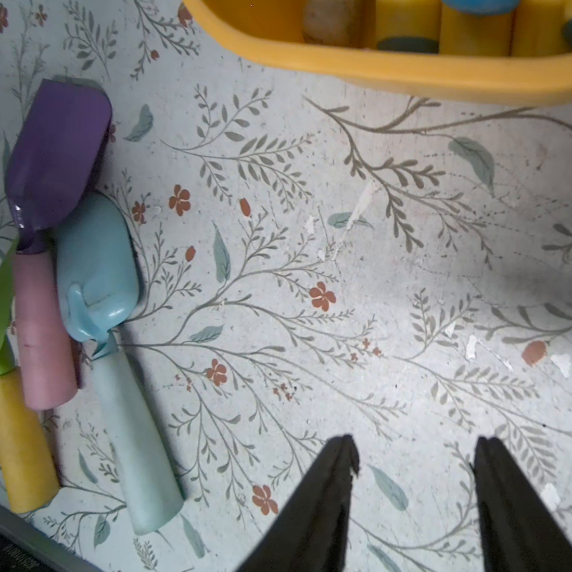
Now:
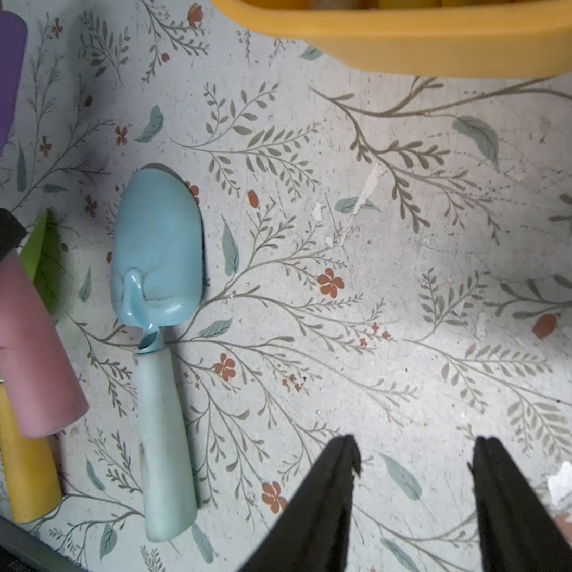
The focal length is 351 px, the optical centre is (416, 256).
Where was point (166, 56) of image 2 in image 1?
[155, 54]
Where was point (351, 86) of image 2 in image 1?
[346, 98]
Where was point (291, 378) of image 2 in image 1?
[282, 387]
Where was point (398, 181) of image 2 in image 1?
[392, 200]
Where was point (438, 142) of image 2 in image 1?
[433, 163]
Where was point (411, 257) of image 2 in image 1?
[403, 276]
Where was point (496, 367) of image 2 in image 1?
[485, 389]
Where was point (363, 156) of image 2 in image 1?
[357, 172]
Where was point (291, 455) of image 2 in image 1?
[281, 461]
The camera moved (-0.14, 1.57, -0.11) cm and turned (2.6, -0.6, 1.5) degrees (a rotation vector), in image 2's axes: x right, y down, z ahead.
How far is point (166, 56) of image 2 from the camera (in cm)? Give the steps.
Same point in image 1: (155, 54)
Lens distortion: small, but non-square pixels can throw off triangulation
Estimated depth ≈ 20.9 cm
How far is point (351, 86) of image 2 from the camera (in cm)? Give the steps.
Same point in image 1: (346, 98)
Lens distortion: small, but non-square pixels can throw off triangulation
Estimated depth ≈ 16.8 cm
